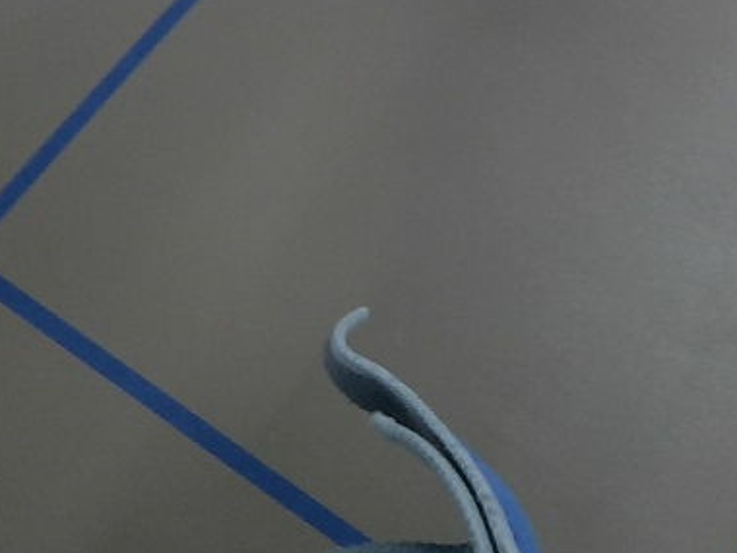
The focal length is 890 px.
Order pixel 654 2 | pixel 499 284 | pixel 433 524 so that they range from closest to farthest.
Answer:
pixel 433 524 < pixel 499 284 < pixel 654 2

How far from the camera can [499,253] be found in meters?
0.465

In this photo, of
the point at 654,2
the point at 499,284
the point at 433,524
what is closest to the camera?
the point at 433,524

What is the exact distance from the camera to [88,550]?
16.61 inches

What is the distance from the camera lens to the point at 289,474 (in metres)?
0.432

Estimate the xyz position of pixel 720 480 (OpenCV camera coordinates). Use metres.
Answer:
(0.172, 0.099, 0.431)

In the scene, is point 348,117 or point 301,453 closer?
point 301,453

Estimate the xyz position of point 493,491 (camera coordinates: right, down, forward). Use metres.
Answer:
(0.026, 0.045, 0.188)

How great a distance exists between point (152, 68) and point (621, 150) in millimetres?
262

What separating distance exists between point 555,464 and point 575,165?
0.160 meters

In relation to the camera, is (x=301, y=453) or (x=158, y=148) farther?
(x=158, y=148)

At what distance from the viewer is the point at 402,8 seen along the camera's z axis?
1.667 ft

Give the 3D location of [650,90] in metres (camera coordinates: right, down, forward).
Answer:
(0.161, -0.106, 0.495)

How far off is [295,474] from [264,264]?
10.5 centimetres

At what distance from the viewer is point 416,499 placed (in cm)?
42.9

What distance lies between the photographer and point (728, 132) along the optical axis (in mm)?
487

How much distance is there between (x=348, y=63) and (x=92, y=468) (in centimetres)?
24.7

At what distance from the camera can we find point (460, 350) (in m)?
0.450

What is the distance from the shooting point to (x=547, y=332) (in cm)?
45.3

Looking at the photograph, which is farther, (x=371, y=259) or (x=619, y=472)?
(x=371, y=259)

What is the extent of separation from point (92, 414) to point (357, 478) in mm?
130

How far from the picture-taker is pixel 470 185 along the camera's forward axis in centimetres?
47.6

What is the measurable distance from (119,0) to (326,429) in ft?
0.878
